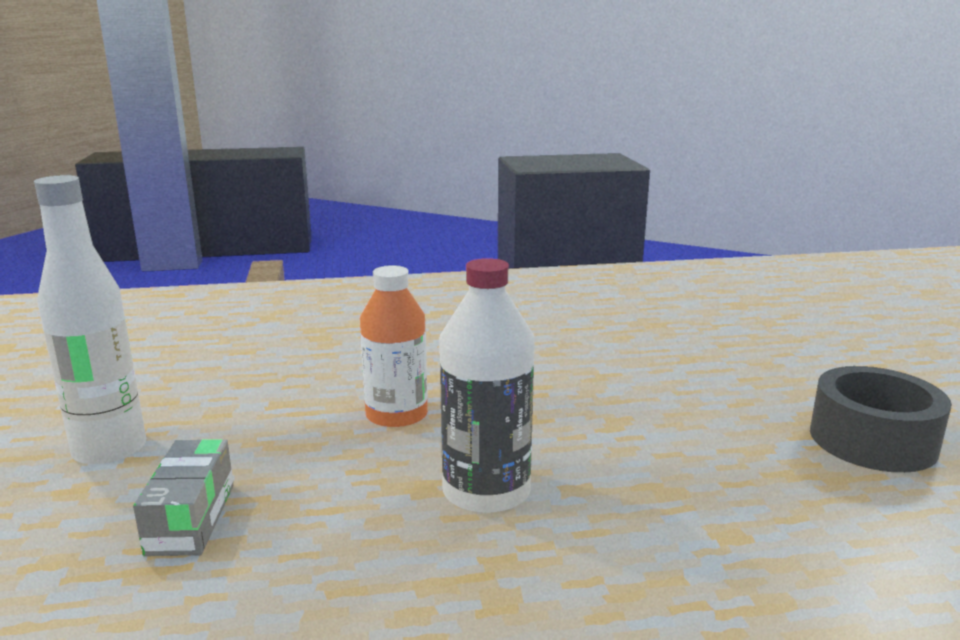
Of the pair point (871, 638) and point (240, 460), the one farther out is point (240, 460).
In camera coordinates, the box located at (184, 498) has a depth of 53.8 cm.
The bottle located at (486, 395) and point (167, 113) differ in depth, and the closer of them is the bottle located at (486, 395).
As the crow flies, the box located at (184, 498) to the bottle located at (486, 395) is 21.7 cm.
